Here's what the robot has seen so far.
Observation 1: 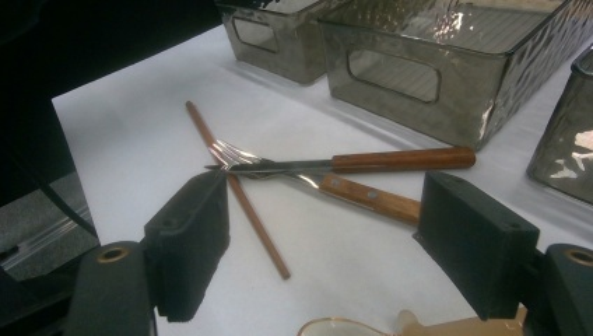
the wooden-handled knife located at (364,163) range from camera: 221 millimetres
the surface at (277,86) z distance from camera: 346 millimetres
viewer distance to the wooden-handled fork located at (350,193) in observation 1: 203 millimetres
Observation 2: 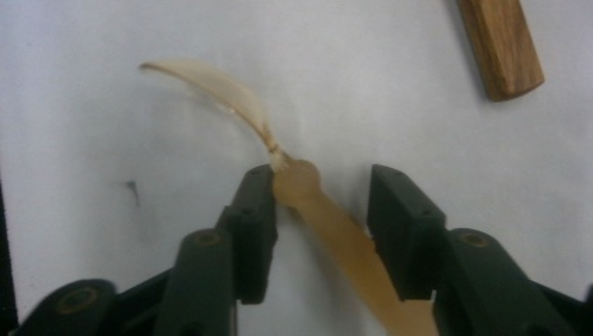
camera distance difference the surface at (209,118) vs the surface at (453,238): 44 millimetres
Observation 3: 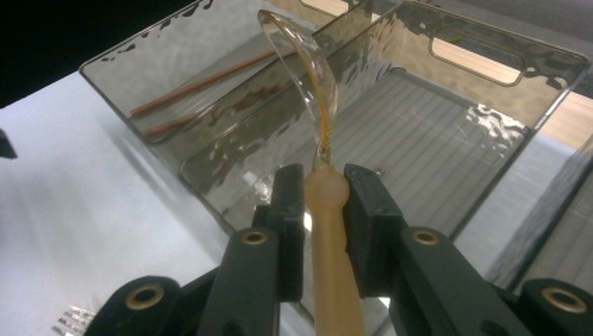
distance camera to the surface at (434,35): 290 millimetres
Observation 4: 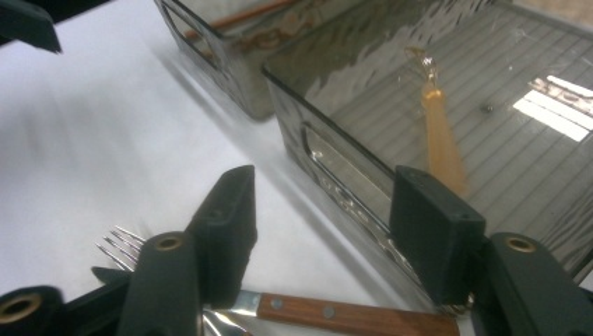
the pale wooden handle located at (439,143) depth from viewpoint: 202 millimetres
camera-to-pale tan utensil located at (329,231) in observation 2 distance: 91 millimetres
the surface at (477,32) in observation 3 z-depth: 259 millimetres
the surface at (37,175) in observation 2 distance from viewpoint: 109 millimetres
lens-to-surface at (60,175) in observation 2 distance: 109 millimetres
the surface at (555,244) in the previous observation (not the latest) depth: 214 millimetres
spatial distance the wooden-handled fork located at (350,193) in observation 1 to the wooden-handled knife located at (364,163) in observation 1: 31 millimetres
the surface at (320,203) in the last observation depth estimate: 197 millimetres
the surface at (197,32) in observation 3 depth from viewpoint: 351 millimetres
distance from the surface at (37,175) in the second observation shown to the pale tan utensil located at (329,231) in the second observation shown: 106 millimetres
